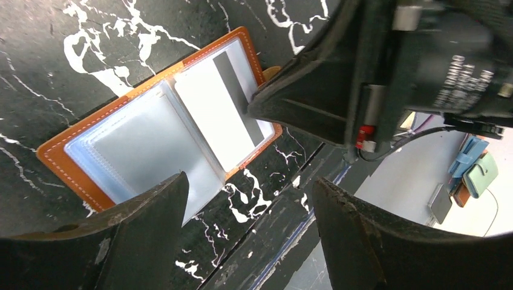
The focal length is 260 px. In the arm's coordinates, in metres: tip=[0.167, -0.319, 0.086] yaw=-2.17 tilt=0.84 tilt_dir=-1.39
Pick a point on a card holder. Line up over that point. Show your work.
Card holder: pixel (173, 128)
Where the gripper would land: (197, 150)
Gap right in the picture ~ -0.016 m
Gap up in the picture ~ 0.020 m
Picture right, in the arm's axes = (cos(yaw), sin(yaw)) = (cos(-2.17), sin(-2.17)) = (-0.564, -0.826)
Picture up, in the arm's axes = (-sin(yaw), cos(yaw)) = (0.826, -0.564)
Move = gap right * picture right + gap up * picture up = -0.016 * (-0.564, -0.826) + 0.020 * (0.826, -0.564) = (0.026, 0.002) m
New position = tip + move = (0.167, -0.319) + (0.026, 0.002) = (0.193, -0.317) m
Distance to move = sqrt(0.026**2 + 0.002**2) = 0.026 m
Already lined up (within 0.02 m)? 0.026 >= 0.02, so no
